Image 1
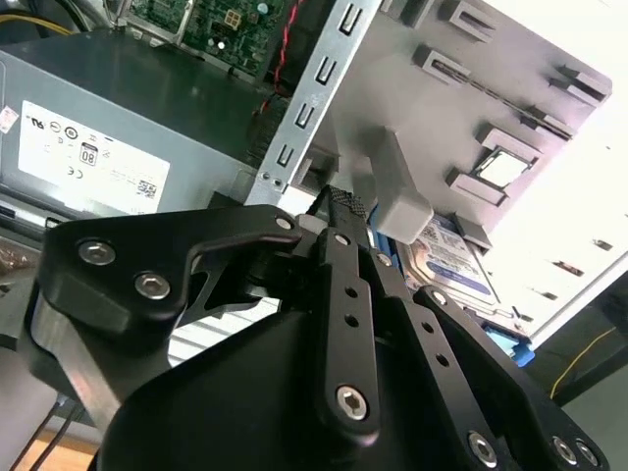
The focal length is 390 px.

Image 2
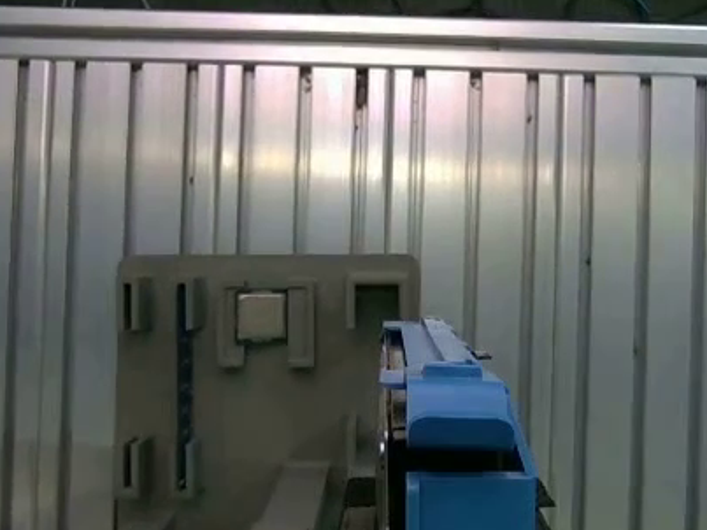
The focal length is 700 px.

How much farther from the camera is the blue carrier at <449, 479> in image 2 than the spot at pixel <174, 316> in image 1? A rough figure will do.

4cm.

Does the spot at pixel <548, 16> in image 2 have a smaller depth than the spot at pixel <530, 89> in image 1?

No.

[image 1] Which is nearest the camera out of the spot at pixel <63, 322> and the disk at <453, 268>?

The spot at pixel <63, 322>.

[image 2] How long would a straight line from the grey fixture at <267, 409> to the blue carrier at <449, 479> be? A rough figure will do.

Roughly 38cm.

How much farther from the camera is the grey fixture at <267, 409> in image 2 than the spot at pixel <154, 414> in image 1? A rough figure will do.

43cm.

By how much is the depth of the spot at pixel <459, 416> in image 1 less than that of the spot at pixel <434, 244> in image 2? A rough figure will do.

42cm.

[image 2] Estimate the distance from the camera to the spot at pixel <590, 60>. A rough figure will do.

Roughly 48cm.

